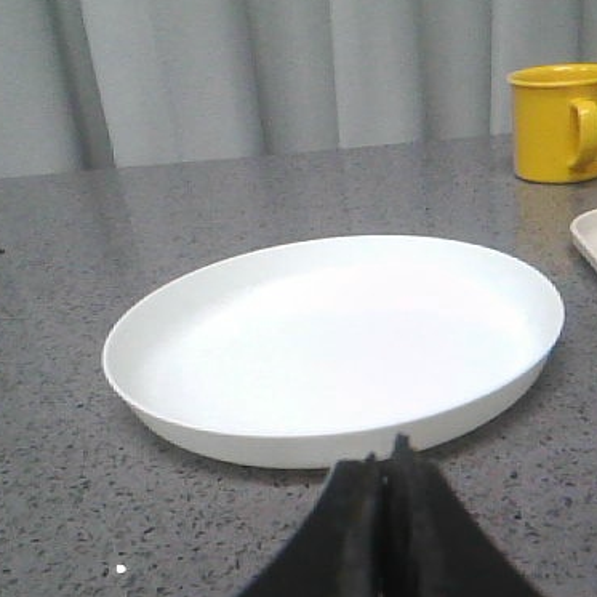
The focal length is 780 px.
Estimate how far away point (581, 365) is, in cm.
30.5
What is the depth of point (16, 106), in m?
0.66
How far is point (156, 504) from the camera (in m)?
0.25
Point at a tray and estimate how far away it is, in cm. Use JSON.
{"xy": [293, 356], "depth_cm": 33.2}
